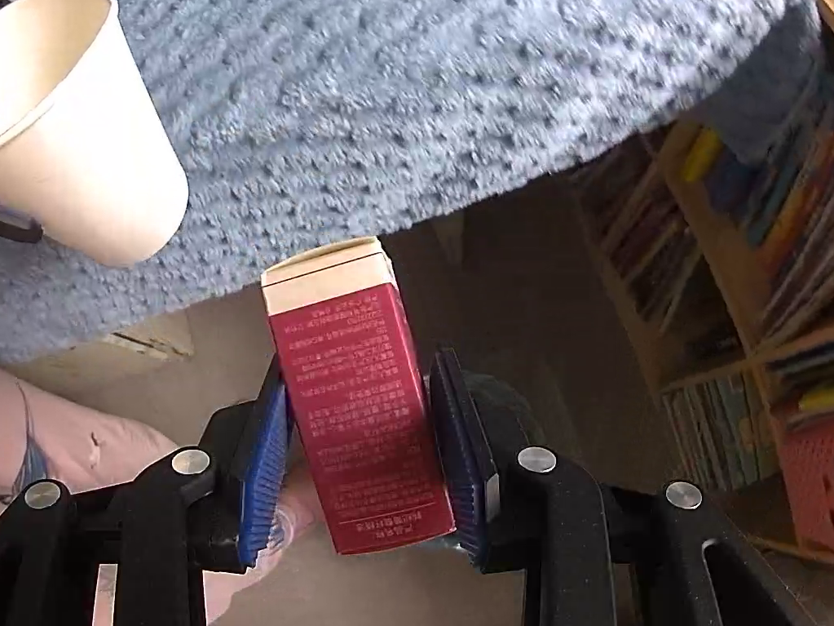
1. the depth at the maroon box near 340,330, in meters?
The range from the camera to the maroon box near 340,330 is 0.107 m.
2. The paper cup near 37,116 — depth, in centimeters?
The camera sees the paper cup near 37,116 at a depth of 9.3 cm.
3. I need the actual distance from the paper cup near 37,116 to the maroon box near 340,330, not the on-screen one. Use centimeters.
As the crow flies, the paper cup near 37,116 to the maroon box near 340,330 is 8.4 cm.
